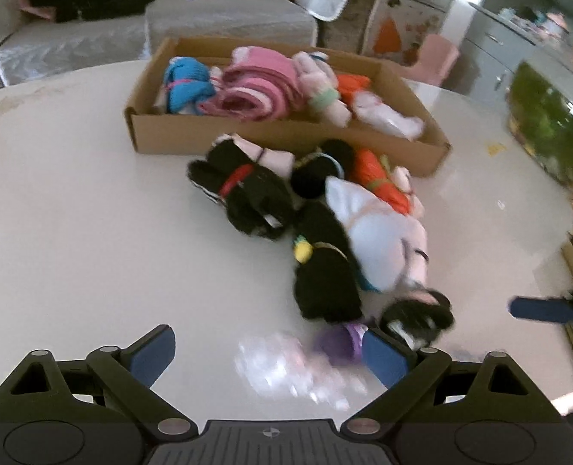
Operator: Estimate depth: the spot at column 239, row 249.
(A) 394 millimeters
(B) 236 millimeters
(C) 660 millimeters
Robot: (B) 236 millimeters
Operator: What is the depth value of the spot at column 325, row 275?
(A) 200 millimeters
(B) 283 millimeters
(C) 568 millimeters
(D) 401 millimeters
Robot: (A) 200 millimeters
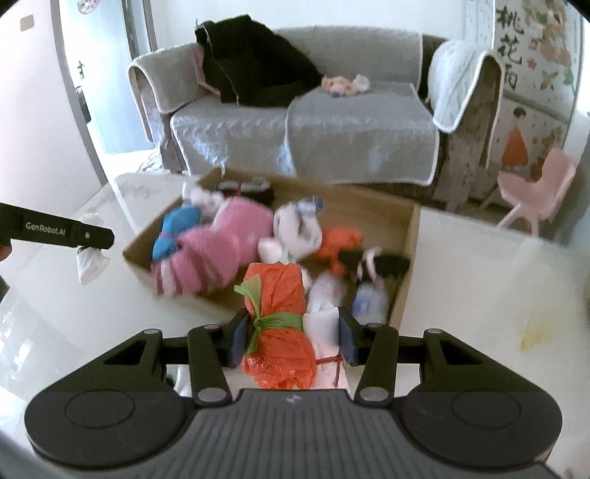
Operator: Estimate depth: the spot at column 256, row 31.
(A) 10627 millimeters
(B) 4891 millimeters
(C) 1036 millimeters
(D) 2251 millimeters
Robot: (C) 1036 millimeters
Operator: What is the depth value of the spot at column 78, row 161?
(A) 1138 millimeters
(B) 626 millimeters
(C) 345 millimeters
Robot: (A) 1138 millimeters
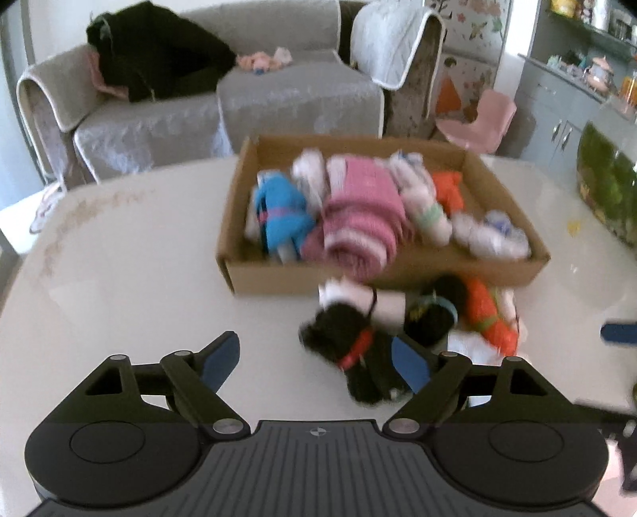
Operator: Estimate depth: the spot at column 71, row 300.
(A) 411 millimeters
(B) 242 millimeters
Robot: (B) 242 millimeters
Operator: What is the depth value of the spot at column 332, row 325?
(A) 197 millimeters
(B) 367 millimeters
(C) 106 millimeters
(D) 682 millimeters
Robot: (A) 197 millimeters
